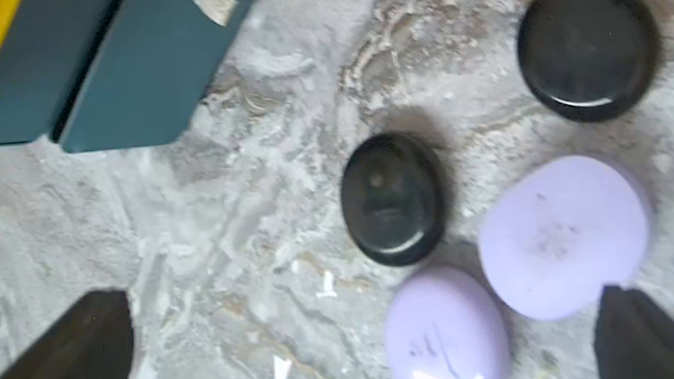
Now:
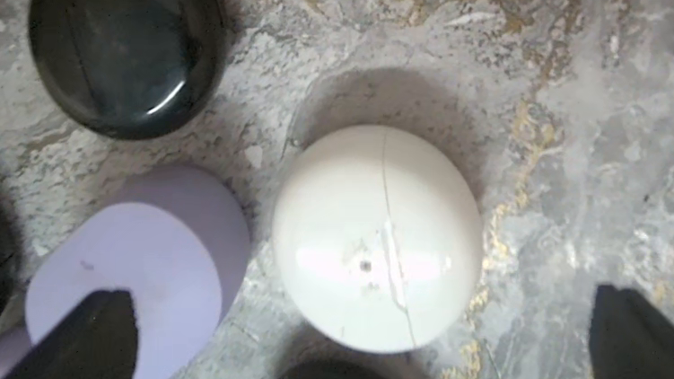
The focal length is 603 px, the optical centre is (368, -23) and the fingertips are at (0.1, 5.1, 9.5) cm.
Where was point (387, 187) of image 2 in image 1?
out of view
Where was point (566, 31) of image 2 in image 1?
out of view
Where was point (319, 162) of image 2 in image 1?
out of view
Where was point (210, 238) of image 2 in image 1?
[642, 200]
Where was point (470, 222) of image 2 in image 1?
out of view
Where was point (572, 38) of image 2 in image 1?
out of view
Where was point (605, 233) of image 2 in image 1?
out of view
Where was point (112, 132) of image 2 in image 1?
[569, 111]
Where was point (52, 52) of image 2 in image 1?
[536, 48]
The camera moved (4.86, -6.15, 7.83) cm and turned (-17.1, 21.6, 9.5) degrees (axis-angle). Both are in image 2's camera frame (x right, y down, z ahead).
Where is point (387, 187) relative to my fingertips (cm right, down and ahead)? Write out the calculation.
Same point in image 1: out of view, so can't triangulate
Depth by eye ≈ 12.9 cm
Right of the camera ≈ 0.4 cm
Down from the camera ≈ 4.2 cm
From the fingertips = (right, down, depth) − fingertips = (0.4, 4.2, 12.9) − (0.1, 5.1, 9.5) = (0.3, -0.9, 3.4) cm
Would closing now pinch that exact spot? no
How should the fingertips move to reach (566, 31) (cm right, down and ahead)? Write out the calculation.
Same point in image 1: out of view, so can't triangulate
Depth by eye ≈ 13.5 cm
Right of the camera = (x − centre x) × depth ÷ focal length = (566 − 368) × 13.5 ÷ 603 = 4.4 cm
Down from the camera = (y − centre y) × depth ÷ focal length = (31 − (-23)) × 13.5 ÷ 603 = 1.2 cm
From the fingertips = (right, down, depth) − fingertips = (4.4, 1.2, 13.5) − (0.1, 5.1, 9.5) = (4.3, -3.9, 4.0) cm
Would closing now pinch that exact spot? no
